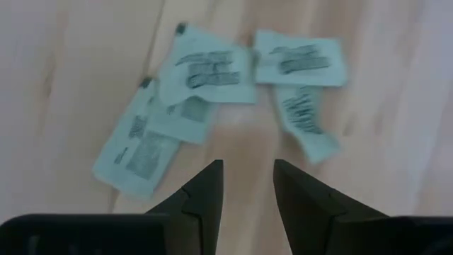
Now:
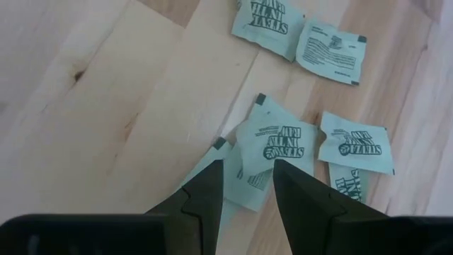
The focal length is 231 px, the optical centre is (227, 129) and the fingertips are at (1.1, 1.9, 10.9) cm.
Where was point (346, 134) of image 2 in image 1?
[288, 51]
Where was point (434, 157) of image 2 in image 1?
[402, 59]
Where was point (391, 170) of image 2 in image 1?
[345, 81]
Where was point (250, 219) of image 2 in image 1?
[196, 153]
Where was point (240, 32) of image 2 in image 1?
out of view
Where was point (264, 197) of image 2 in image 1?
[204, 129]
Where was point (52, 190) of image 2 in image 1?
out of view
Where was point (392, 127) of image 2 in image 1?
[345, 36]
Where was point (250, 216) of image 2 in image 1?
[194, 150]
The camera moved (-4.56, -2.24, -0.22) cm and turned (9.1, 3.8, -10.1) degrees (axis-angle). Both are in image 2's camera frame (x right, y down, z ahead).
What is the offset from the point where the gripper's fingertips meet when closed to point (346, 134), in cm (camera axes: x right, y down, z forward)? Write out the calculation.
In image 1: (288, 51)
Lens distortion: small
Corrected for the turn = (288, 51) rotated by (-9.1, -3.8, 10.1) degrees = (279, 101)
Shift in x = 279 - 346 = -67 px
Pixels from centre = 279 - 227 = 52 px
Depth = (focal length * move right - pixels from centre * move ahead) / shift = (231 * (-4.56) - 52 * (-0.22)) / (-67) = (-1053.36 - (-11.44)) / (-67) = -1041.92 / (-67) = 15.6 cm
Right of the camera = (x - centre x) * depth / focal length = (346 - 227) * 15.6 / 231 = 8.0 cm
Down from the camera = (y - centre y) * depth / focal length = (134 - 129) * 15.6 / 231 = 0.3 cm
From the fingertips = (right, down, depth) - fingertips = (8.0, 0.3, 15.6) - (1.1, 1.9, 10.9) = (6.9, -1.6, 4.7) cm
Between the fingers? no
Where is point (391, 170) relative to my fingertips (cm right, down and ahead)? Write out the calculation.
In image 1: (345, 81)
Lens distortion: small
Corrected for the turn = (345, 81) rotated by (-9.1, -3.8, 10.1) degrees = (328, 138)
Shift in x = 328 - 391 = -63 px
Pixels from centre = 328 - 227 = 101 px
Depth = (focal length * move right - pixels from centre * move ahead) / shift = (231 * (-4.56) - 101 * (-0.22)) / (-63) = (-1053.36 - (-22.22)) / (-63) = -1031.14 / (-63) = 16.4 cm
Right of the camera ~ 11.8 cm
Down from the camera ~ 3.0 cm
From the fingertips = (right, down, depth) - fingertips = (11.8, 3.0, 16.4) - (1.1, 1.9, 10.9) = (10.7, 1.1, 5.5) cm
Between the fingers? no
